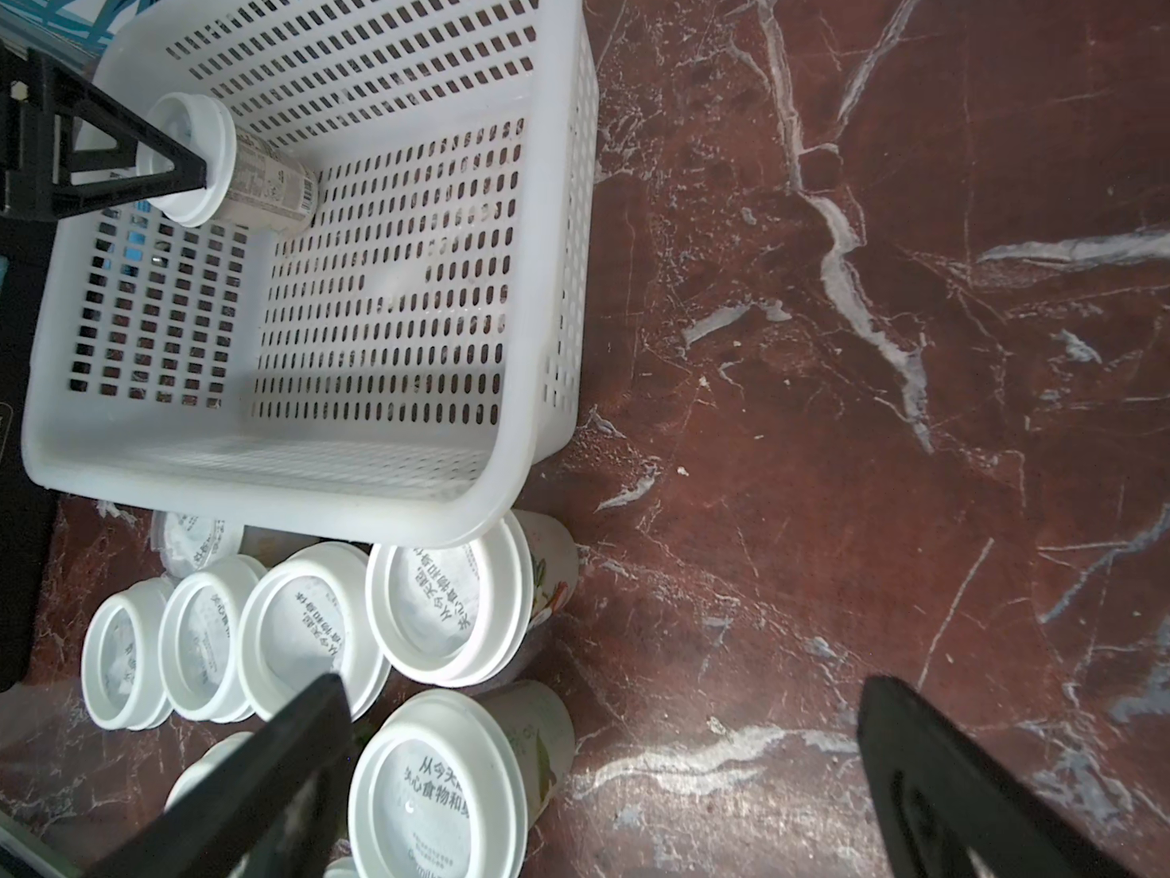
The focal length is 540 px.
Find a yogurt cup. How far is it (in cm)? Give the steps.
Position in the image: (457, 603)
Endpoints: (373, 629), (578, 575)
Apparent size = √((578 - 373)² + (629 - 575)²) = 212 px
True size ≈ 8.9 cm
Distance = focal length · true size / apparent size = 540 · 8.9 / 212 = 22.7 cm
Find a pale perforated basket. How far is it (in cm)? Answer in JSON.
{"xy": [330, 381], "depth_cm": 35.1}
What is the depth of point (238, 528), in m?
0.293
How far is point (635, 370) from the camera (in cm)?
26.8
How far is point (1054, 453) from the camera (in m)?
0.193
